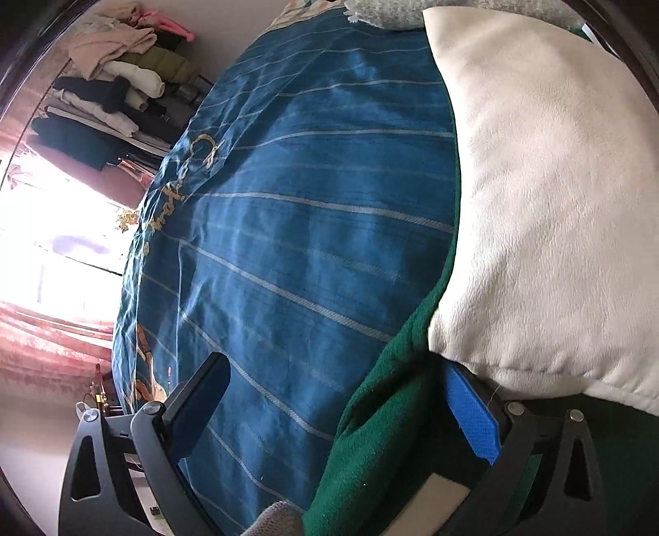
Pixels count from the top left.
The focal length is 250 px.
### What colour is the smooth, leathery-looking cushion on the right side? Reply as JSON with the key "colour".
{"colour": "cream"}

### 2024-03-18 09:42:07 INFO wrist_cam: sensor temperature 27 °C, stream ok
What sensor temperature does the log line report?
27 °C

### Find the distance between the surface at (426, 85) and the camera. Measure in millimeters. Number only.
139

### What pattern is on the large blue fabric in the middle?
It has thin, pale stripes running across it.

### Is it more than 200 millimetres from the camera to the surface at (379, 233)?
No.

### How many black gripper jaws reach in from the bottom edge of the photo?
Two jaws

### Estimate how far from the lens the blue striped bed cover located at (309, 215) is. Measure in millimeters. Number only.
165

